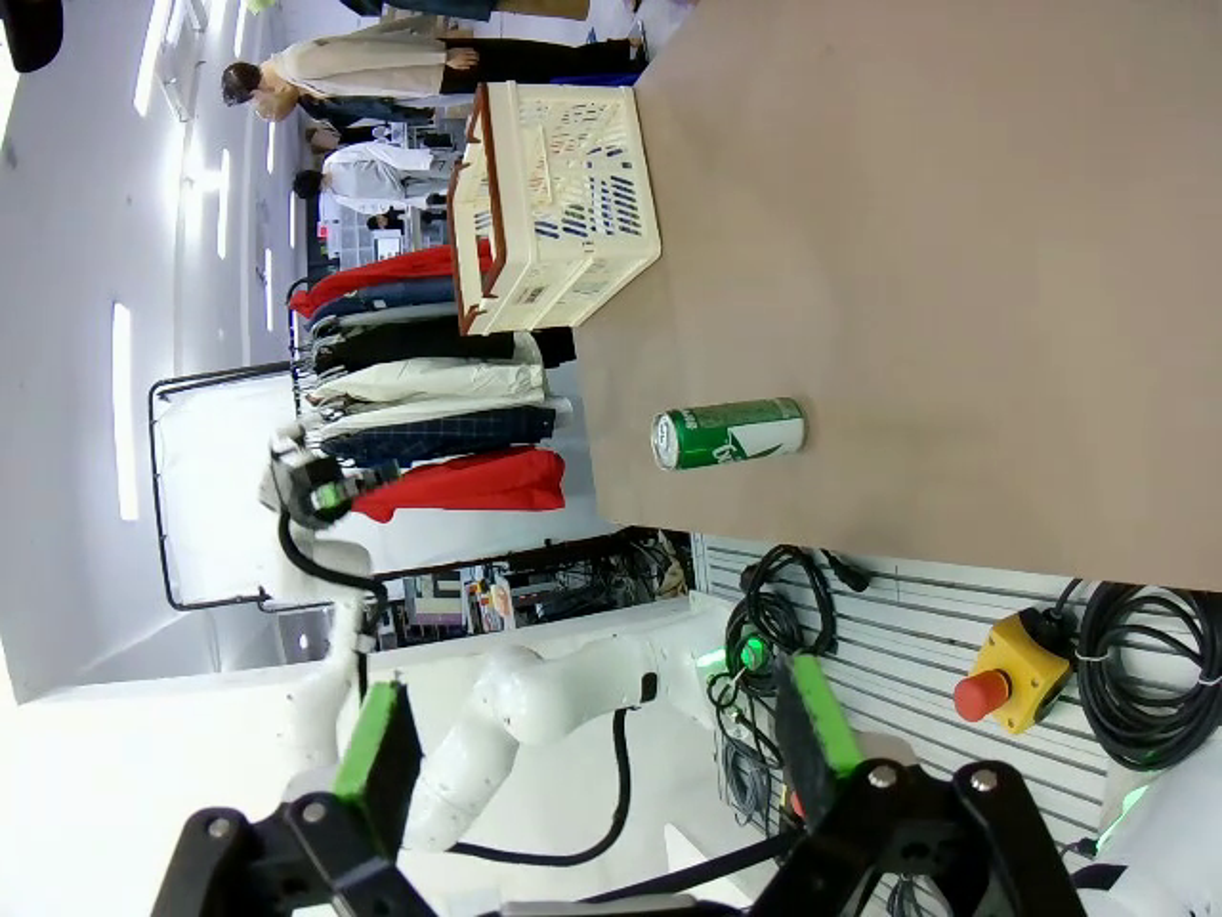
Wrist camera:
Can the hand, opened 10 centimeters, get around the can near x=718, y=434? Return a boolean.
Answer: True
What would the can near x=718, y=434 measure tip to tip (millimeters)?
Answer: 139 millimeters.
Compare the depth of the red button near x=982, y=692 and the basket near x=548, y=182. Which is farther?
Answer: The basket.
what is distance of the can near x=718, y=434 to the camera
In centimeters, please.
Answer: 56.7 centimeters.
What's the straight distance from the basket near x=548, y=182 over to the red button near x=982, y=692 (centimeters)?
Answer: 71.2 centimeters.
